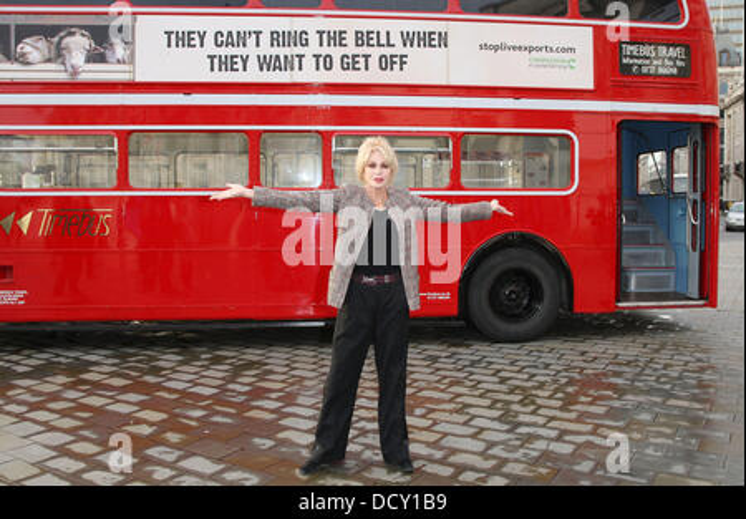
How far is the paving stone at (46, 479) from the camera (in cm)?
357.6
